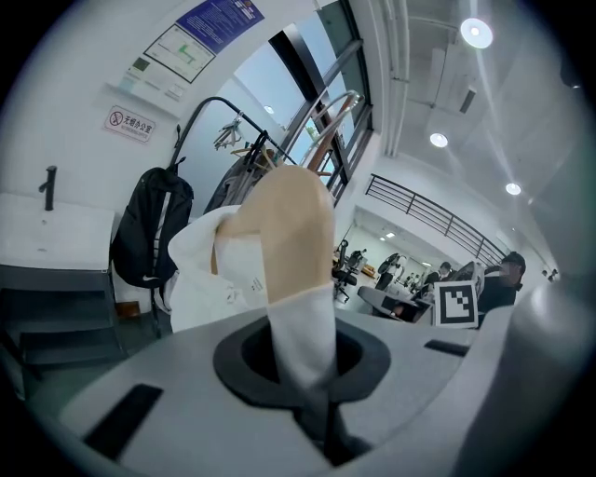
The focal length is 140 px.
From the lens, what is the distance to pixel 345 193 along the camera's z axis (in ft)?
12.413

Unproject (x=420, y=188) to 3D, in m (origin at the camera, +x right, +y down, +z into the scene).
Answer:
(4.224, -1.660, 3.771)

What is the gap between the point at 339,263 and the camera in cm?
311.2

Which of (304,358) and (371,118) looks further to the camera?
(371,118)

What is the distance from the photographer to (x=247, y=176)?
3.118ft

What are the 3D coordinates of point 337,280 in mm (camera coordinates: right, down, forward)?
(908, 991, 3021)

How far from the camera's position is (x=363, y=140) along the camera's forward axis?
11.238 ft

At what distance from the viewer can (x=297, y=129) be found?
1.334m

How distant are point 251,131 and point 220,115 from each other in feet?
0.928

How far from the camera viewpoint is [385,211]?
4253 mm

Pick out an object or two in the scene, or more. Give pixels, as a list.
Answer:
- tan hanger shoulder (293, 228)

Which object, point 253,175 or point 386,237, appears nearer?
point 253,175

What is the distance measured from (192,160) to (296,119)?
120.2cm

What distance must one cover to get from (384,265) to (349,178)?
295.3cm

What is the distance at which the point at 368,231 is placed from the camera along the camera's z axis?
5.002 metres

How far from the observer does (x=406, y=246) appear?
4.501m

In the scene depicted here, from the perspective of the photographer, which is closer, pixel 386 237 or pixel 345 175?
pixel 345 175

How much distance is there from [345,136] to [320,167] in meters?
1.069
